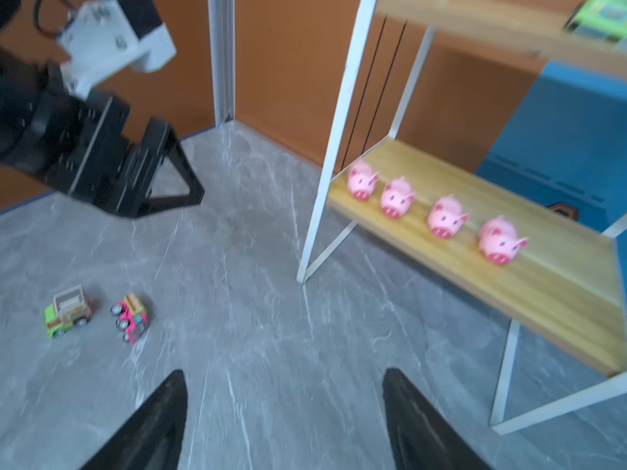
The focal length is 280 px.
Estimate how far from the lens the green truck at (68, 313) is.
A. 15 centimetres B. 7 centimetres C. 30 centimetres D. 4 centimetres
C. 30 centimetres
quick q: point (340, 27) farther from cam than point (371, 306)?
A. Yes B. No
A. Yes
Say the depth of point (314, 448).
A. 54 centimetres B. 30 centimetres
B. 30 centimetres
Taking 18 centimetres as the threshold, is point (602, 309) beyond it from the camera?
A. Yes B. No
A. Yes
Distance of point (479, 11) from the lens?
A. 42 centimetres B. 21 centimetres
B. 21 centimetres
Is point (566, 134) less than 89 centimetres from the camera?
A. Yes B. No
A. Yes
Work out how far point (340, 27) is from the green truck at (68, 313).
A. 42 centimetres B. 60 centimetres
B. 60 centimetres
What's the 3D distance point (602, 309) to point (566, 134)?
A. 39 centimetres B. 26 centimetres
B. 26 centimetres
